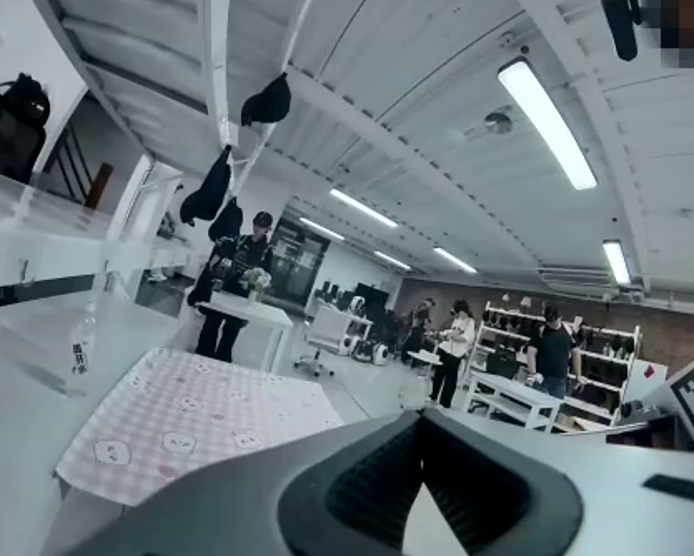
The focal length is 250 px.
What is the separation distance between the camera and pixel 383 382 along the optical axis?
11.500 ft

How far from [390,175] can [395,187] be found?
10.40 inches

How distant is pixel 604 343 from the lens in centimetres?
233.2

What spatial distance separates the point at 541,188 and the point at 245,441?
3.023 meters

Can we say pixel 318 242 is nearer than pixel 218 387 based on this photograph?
No

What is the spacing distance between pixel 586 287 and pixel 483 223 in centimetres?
211.5

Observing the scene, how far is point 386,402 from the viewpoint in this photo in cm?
281.2

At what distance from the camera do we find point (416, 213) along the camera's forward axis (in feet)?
13.009

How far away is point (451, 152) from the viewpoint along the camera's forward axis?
2310 millimetres

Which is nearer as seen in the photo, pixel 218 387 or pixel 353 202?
pixel 218 387

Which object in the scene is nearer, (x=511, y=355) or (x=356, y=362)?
(x=511, y=355)

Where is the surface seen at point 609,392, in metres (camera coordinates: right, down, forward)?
(3.425, 1.608, 2.036)

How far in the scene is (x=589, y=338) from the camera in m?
2.513

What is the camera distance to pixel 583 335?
8.591 feet

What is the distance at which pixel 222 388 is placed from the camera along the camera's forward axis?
821 millimetres

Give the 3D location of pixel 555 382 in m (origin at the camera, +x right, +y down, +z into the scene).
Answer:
(2.029, 1.084, 1.859)

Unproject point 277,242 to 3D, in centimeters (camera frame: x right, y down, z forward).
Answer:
(-141.7, -71.3, 517.8)

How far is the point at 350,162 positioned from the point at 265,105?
2.723m

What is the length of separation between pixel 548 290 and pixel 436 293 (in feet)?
7.065

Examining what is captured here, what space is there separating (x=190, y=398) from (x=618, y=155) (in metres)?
2.738

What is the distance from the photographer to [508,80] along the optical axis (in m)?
1.000

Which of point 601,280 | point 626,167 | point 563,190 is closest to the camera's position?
point 626,167

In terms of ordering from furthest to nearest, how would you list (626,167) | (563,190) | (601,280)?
1. (601,280)
2. (563,190)
3. (626,167)
